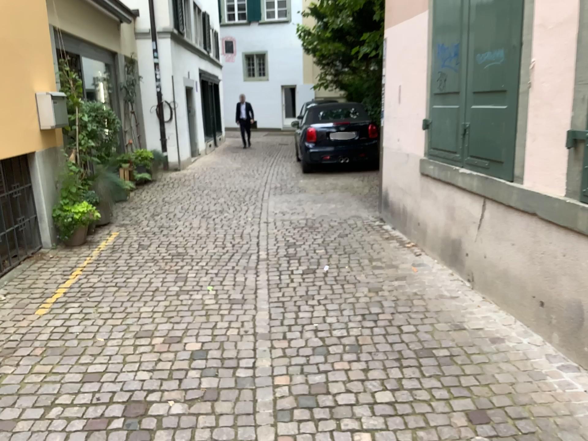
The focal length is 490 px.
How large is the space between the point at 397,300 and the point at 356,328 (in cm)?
54

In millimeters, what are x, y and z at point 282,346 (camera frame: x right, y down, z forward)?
(-39, 762, 2984)

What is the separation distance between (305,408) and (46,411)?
1244 millimetres

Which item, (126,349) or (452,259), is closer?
(126,349)

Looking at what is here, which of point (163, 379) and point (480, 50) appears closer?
point (163, 379)

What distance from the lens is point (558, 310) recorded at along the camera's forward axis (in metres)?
2.72

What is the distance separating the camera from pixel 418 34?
4.50 m

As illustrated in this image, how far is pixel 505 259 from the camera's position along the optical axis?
3264mm

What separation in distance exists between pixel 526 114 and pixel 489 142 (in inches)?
17.7

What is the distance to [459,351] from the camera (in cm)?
283

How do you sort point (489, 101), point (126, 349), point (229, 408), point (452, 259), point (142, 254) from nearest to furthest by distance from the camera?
point (229, 408), point (126, 349), point (489, 101), point (452, 259), point (142, 254)

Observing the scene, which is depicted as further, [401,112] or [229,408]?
[401,112]

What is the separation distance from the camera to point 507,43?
3113mm

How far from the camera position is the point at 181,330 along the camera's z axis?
3.21 metres

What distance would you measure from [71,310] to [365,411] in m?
2.27

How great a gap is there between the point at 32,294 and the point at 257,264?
1.84 m

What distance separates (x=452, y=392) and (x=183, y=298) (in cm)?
207

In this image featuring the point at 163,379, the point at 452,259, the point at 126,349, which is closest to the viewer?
the point at 163,379

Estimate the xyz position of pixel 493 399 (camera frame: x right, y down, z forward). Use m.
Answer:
(0.99, 0.86, 2.38)

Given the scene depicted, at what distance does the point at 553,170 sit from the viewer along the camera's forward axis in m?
2.75

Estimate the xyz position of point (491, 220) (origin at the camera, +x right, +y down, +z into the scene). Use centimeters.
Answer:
(140, 0, 342)

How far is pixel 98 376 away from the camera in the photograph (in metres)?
2.68

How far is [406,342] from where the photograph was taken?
297 cm
